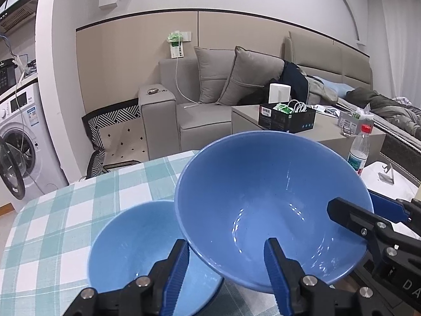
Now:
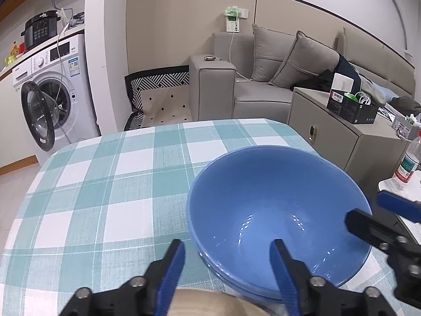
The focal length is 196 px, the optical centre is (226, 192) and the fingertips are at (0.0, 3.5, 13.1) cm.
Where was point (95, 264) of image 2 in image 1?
[56, 300]
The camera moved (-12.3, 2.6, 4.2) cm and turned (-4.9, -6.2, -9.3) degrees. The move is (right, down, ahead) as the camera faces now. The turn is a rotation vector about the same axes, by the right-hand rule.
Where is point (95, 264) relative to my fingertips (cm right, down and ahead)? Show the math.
In image 1: (56, 300)
Lens distortion: too large to triangulate
Estimated depth ≈ 20.0 cm
Right of the camera ≈ -17.2 cm
Down from the camera ≈ 9.4 cm
From the fingertips = (right, down, depth) - fingertips = (-17.2, 9.4, 20.0) - (0.0, 3.5, 13.1) = (-17.2, 5.9, 6.9) cm
Is that point where the fingertips would close? no
